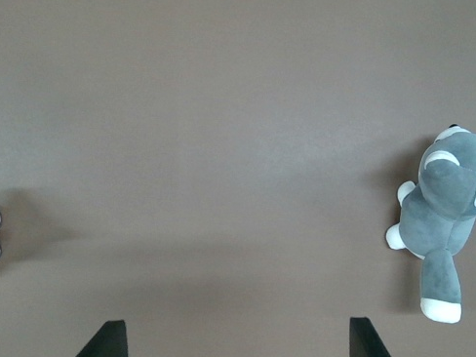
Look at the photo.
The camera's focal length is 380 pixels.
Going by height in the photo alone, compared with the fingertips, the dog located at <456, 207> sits higher.
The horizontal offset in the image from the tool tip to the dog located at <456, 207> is 27 centimetres right.
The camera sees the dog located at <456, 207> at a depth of 49 centimetres.
